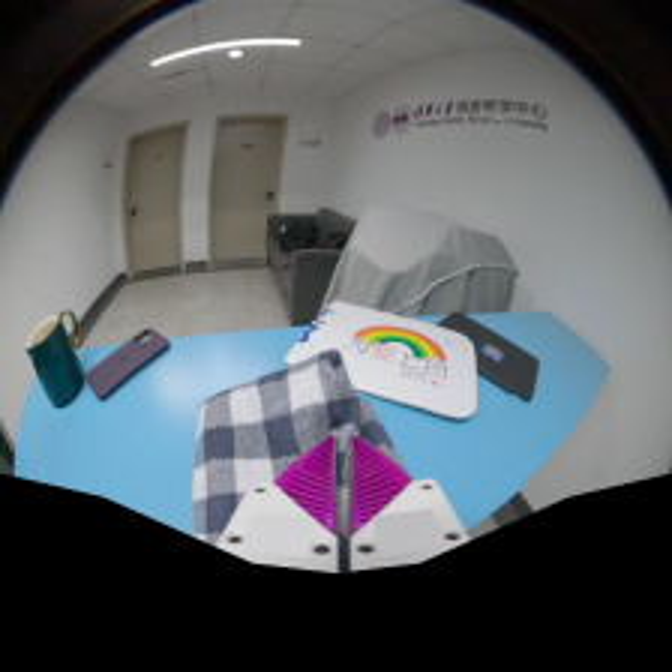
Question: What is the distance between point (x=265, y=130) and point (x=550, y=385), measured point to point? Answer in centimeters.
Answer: 377.4

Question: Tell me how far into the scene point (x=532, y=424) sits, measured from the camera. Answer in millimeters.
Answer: 314

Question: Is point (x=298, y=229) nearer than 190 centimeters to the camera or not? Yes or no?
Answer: no

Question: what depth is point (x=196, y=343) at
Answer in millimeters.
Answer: 396

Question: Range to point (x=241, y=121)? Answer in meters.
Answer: 2.336

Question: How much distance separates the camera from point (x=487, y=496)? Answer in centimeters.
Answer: 21.9

